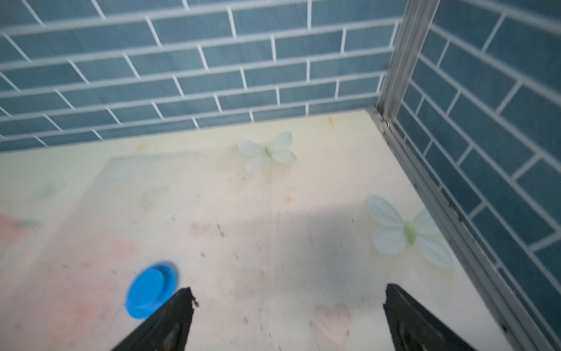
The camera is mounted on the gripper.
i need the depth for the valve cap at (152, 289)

Around 214 millimetres

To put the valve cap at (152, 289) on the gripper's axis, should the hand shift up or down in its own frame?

Down

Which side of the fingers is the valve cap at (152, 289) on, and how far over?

144 millimetres left

